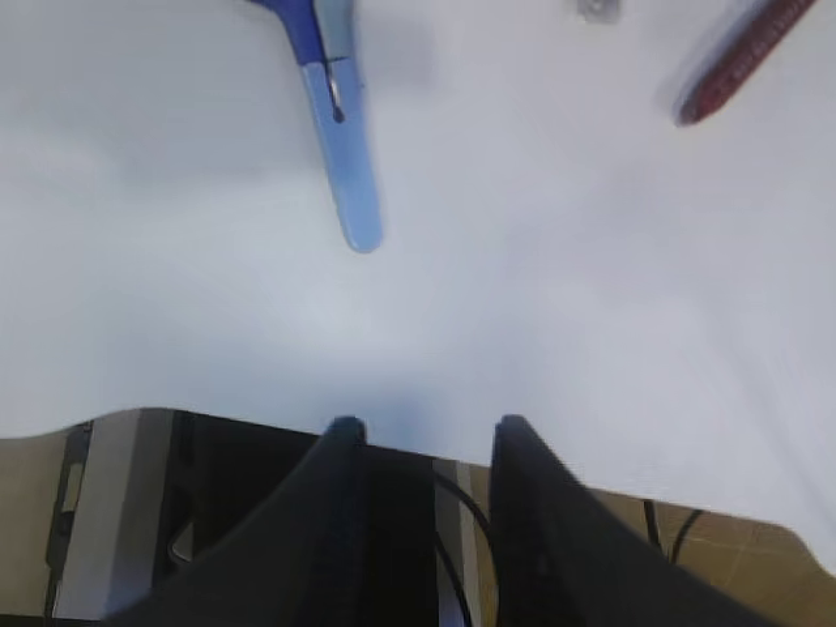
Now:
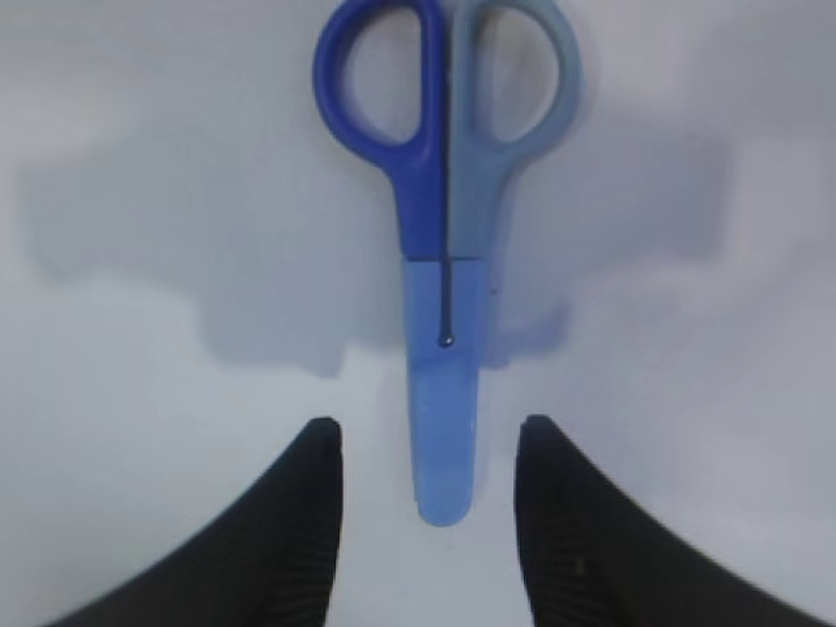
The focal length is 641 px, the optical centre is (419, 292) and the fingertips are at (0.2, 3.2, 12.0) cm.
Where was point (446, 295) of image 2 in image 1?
[332, 86]
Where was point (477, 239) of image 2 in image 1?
[342, 45]
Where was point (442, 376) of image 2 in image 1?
[343, 143]
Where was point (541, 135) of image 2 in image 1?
out of view
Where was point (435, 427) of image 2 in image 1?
[347, 178]
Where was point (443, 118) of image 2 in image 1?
out of view
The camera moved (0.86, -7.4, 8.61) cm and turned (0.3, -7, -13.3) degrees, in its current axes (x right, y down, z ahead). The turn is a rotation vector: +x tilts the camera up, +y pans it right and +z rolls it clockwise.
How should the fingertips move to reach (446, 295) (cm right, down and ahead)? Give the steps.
Match in image 1: (332, 86)
Lens distortion: small
Corrected for the turn = (332, 86) rotated by (-0.3, 7, 13.3) degrees = (459, 85)
Disparity in y = 85 - 295 = -210 px
Pixels from centre = 85 - 292 = -207 px
Depth = (focal length * move down - pixels from centre * move ahead) / disparity = (641 * (-7.4) - (-207) * 8.61) / (-210) = (-4743.4 - (-1782.27)) / (-210) = -2961.13 / (-210) = 14.1 cm
Right of the camera = (x - centre x) * depth / focal length = (446 - 419) * 14.1 / 641 = 0.6 cm
Down from the camera = (y - centre y) * depth / focal length = (295 - 292) * 14.1 / 641 = 0.1 cm
From the fingertips = (right, down, depth) - fingertips = (0.6, 0.1, 14.1) - (0.2, 3.2, 12.0) = (0.4, -3.1, 2.1) cm
Would the fingertips close on that exact spot? no
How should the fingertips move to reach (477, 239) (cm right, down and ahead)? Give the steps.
Match in image 1: (342, 45)
Lens distortion: small
Corrected for the turn = (342, 45) rotated by (-0.3, 7, 13.3) degrees = (478, 47)
Disparity in y = 47 - 239 = -192 px
Pixels from centre = 47 - 292 = -245 px
Depth = (focal length * move down - pixels from centre * move ahead) / disparity = (641 * (-7.4) - (-245) * 8.61) / (-192) = (-4743.4 - (-2109.45)) / (-192) = -2633.95 / (-192) = 13.7 cm
Right of the camera = (x - centre x) * depth / focal length = (477 - 419) * 13.7 / 641 = 1.2 cm
Down from the camera = (y - centre y) * depth / focal length = (239 - 292) * 13.7 / 641 = -1.1 cm
From the fingertips = (right, down, depth) - fingertips = (1.2, -1.1, 13.7) - (0.2, 3.2, 12.0) = (1.0, -4.3, 1.7) cm
Would the fingertips close on that exact spot? no
